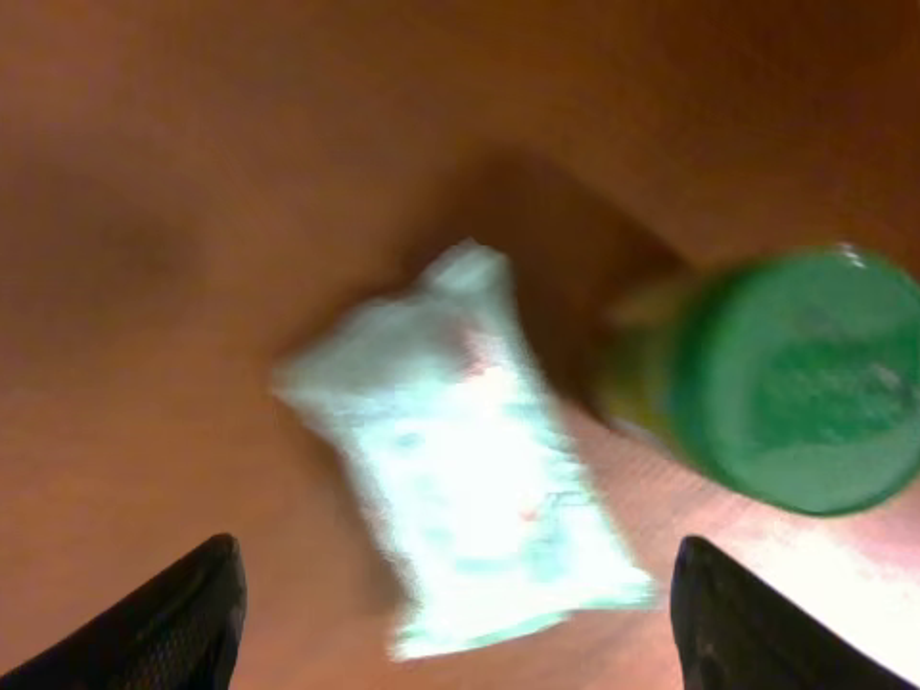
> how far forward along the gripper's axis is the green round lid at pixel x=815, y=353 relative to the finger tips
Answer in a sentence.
The along-axis distance from the fingertips to the green round lid at pixel x=815, y=353 works out to 5.8 cm.
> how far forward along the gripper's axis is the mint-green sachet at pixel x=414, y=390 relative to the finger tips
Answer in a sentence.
The along-axis distance from the fingertips to the mint-green sachet at pixel x=414, y=390 works out to 9.3 cm.
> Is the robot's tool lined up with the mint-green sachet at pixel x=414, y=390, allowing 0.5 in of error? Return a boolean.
false
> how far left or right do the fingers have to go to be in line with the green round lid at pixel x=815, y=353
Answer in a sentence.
To be in line with the green round lid at pixel x=815, y=353, the fingertips should slide 8.4 cm right.
